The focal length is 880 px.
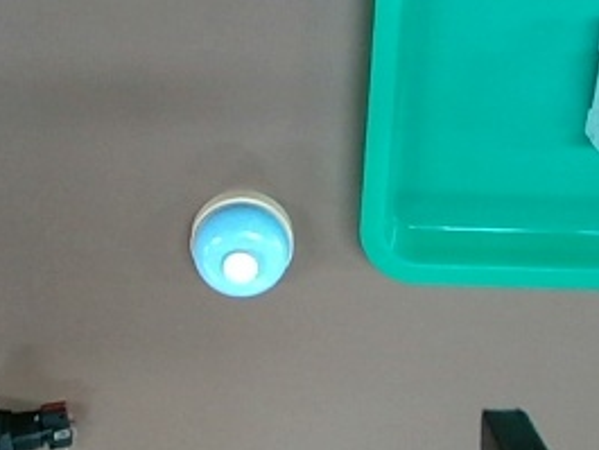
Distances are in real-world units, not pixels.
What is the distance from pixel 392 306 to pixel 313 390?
81 millimetres

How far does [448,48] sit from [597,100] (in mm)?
92

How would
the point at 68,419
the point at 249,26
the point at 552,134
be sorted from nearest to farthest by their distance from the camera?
the point at 249,26 → the point at 552,134 → the point at 68,419

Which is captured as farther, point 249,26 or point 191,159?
point 191,159

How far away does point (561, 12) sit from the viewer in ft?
1.644

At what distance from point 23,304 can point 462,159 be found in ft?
0.971

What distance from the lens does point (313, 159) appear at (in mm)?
537

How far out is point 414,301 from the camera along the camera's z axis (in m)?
0.581

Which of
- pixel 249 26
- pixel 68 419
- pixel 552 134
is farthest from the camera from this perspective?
pixel 68 419

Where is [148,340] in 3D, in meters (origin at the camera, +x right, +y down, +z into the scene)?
(-0.100, 0.074, 0.589)

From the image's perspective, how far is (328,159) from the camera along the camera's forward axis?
1.762ft

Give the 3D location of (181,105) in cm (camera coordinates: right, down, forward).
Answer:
(-7.1, -7.2, 52.0)

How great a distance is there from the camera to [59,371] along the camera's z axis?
59.8 cm

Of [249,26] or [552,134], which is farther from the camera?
[552,134]

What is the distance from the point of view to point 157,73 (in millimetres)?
512

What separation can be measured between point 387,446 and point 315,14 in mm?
307

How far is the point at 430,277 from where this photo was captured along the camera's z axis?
0.541 m

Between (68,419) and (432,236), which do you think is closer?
(432,236)

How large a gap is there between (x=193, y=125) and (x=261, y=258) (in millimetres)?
90

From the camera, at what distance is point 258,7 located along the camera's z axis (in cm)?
49.6

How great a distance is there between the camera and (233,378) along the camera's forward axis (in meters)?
0.603

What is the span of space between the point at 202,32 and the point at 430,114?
145 millimetres

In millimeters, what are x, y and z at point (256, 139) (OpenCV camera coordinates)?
(-26, -53, 531)
